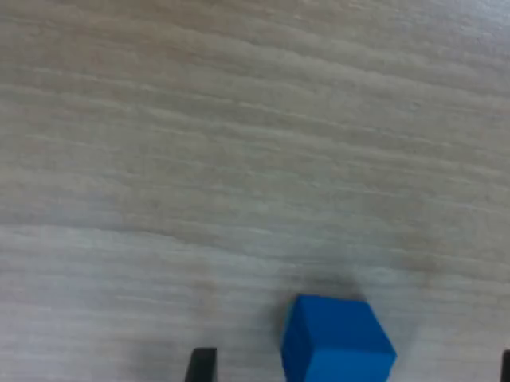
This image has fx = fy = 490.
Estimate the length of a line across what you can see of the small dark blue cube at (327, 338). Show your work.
Real span: about 3.5 cm
Edges: (283, 338), (387, 338)
Span in pixels = 387 - 283 = 104 px
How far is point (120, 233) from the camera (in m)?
0.144
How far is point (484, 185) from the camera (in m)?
0.151
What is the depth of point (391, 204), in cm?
15.0
